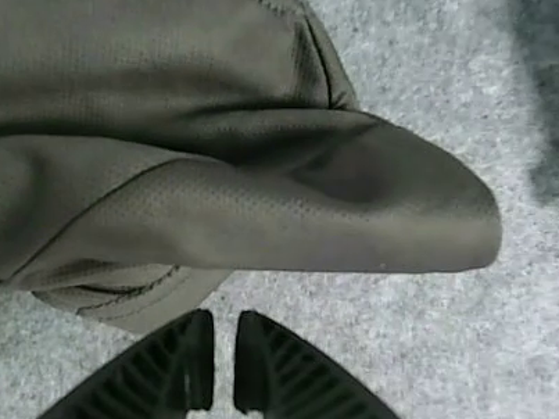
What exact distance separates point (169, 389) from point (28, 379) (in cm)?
9.7

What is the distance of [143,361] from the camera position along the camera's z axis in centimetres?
10.9

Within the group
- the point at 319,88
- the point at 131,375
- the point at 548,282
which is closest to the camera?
the point at 131,375

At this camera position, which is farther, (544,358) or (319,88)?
(544,358)

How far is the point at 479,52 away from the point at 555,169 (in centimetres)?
4.4

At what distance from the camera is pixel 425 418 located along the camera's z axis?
0.20m

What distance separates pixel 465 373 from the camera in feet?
0.65

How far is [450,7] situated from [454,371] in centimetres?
11.1

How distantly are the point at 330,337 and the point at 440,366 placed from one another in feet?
0.12

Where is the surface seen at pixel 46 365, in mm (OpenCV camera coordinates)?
(-67, 45, 182)

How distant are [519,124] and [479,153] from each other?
0.60 inches

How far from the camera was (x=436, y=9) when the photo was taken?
18.7cm

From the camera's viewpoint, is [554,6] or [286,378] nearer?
[286,378]

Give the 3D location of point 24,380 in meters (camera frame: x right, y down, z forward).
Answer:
(-0.074, 0.049, 0.182)

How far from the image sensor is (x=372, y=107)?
187mm

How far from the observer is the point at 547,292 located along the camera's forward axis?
200mm

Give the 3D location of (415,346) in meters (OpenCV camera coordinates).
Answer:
(0.042, 0.042, 0.196)

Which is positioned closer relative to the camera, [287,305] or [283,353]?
[283,353]

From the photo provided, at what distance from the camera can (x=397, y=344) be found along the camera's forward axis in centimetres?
19.5

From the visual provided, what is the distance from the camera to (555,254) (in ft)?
0.66

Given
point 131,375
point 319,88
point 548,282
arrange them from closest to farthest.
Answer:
point 131,375 < point 319,88 < point 548,282

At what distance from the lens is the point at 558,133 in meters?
0.20

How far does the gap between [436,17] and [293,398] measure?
130mm
